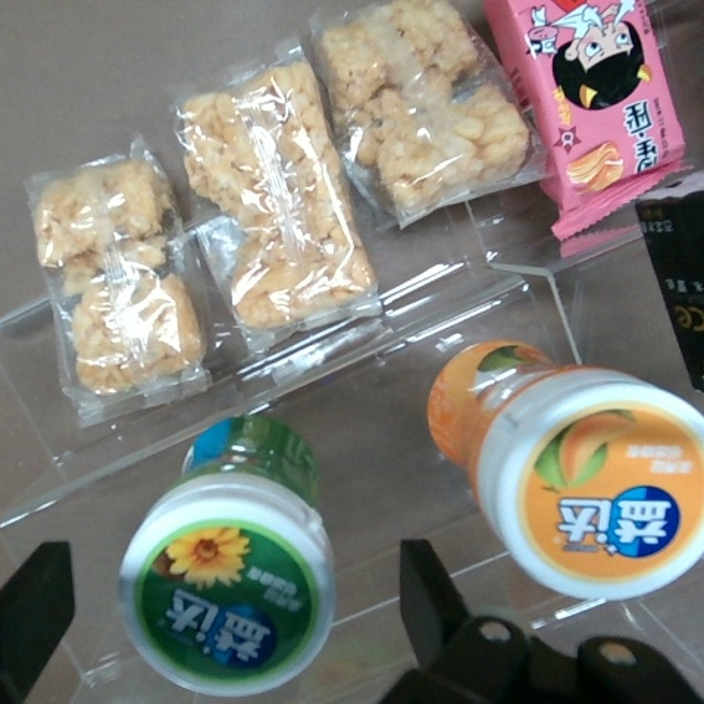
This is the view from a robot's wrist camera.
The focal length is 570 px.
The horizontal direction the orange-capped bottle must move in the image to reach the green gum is left.
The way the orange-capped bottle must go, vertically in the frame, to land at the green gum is down.
